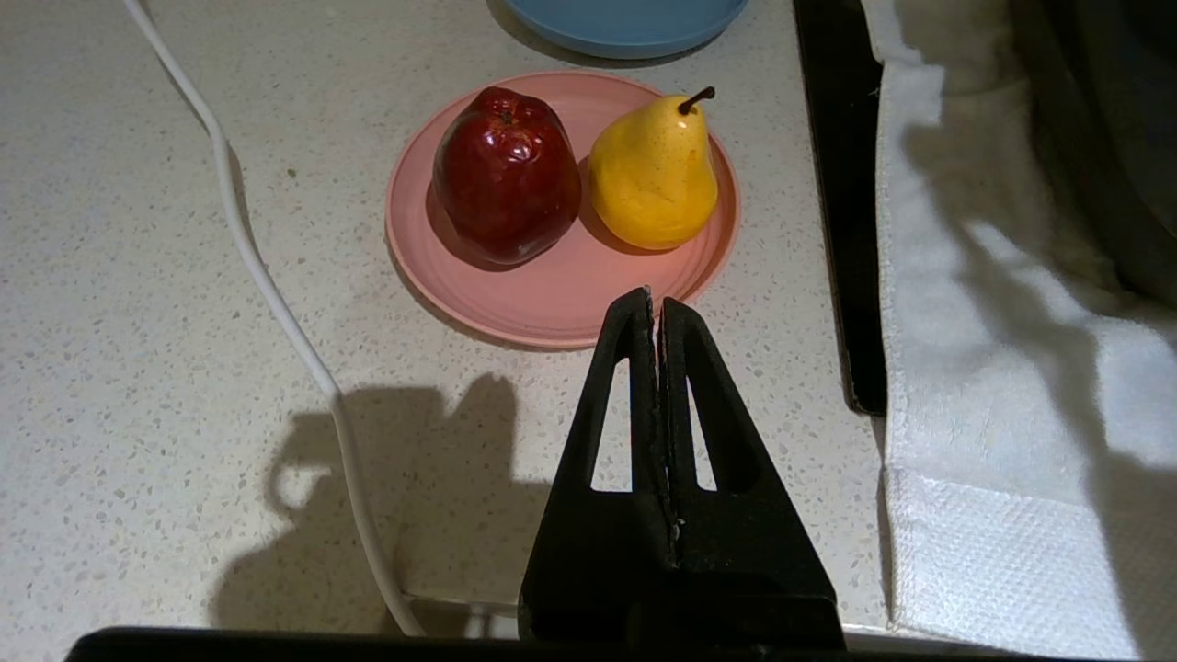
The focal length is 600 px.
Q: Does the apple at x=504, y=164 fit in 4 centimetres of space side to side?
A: no
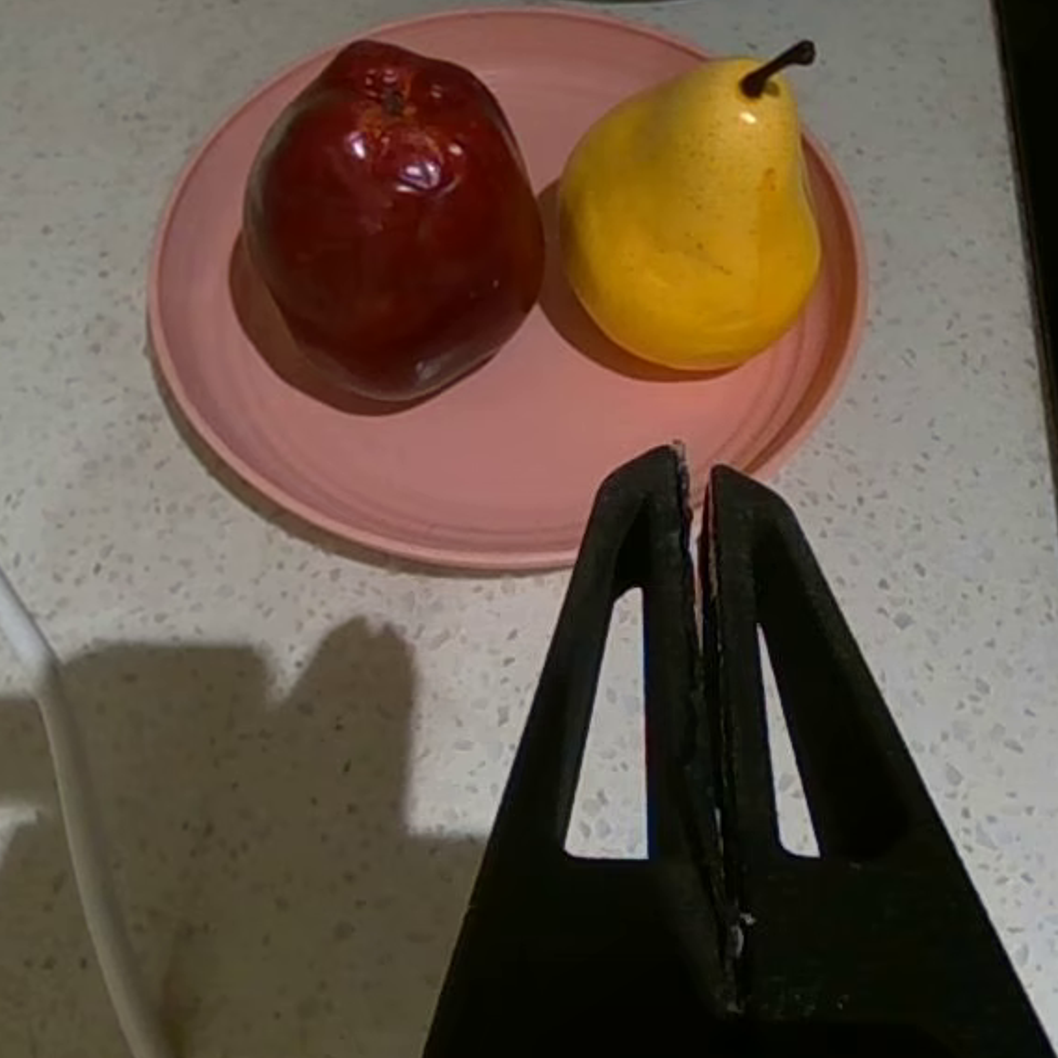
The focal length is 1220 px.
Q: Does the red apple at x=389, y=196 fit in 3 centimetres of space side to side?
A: no
